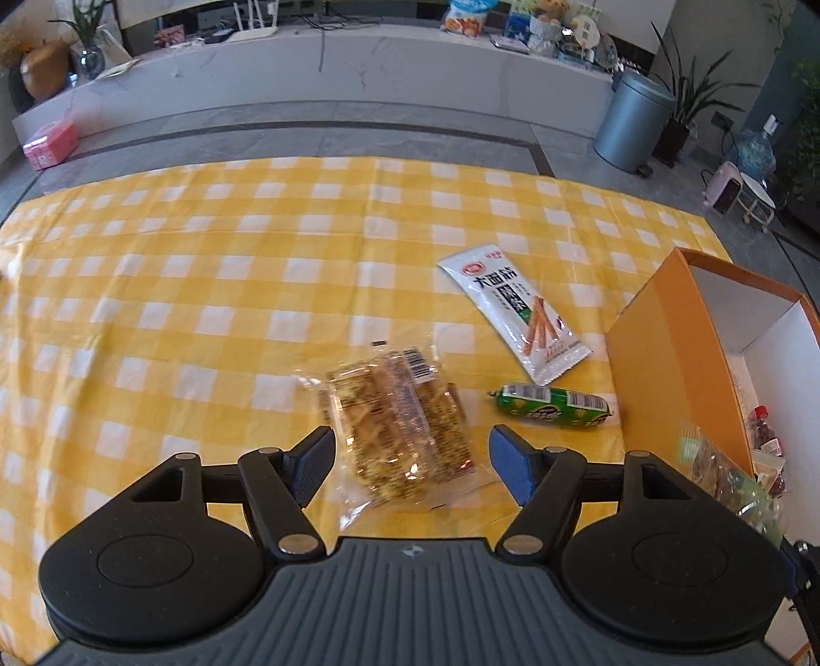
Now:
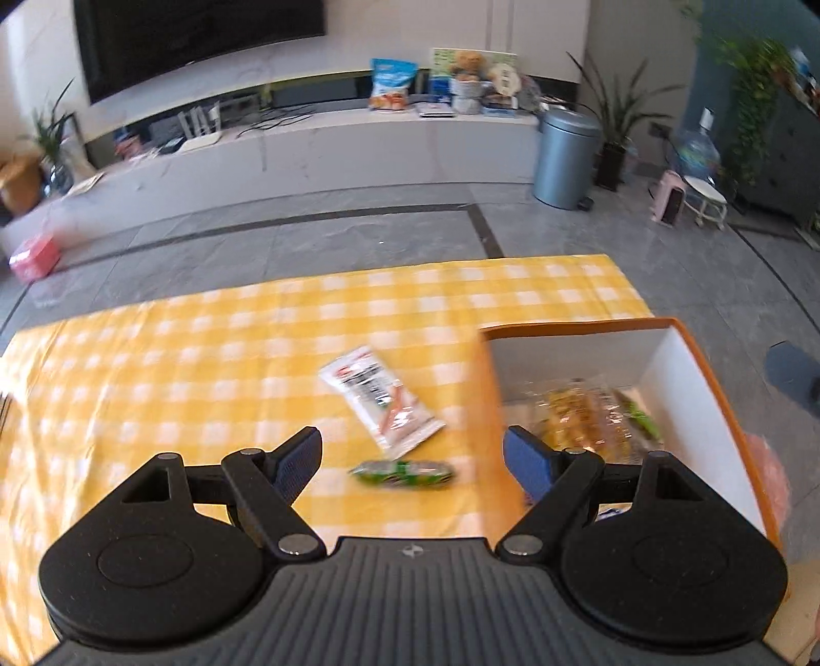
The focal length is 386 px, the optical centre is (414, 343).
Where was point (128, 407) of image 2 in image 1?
[157, 283]
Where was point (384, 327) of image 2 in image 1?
[510, 229]
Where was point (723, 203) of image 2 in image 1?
[772, 208]
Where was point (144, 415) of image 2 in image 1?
[180, 295]
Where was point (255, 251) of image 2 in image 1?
[300, 149]
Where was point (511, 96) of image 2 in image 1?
[589, 49]
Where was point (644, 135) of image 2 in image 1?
[707, 122]
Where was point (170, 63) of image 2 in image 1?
out of view
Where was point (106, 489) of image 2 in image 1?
[112, 394]
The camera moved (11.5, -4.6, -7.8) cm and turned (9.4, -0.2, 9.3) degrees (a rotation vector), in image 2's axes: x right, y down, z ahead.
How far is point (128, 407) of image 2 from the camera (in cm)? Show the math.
In image 1: (157, 283)
Lens distortion: too large to triangulate
Estimated depth: about 36.3 cm
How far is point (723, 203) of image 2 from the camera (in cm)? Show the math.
In image 1: (772, 208)
Lens distortion: too large to triangulate
Estimated depth: about 135.5 cm
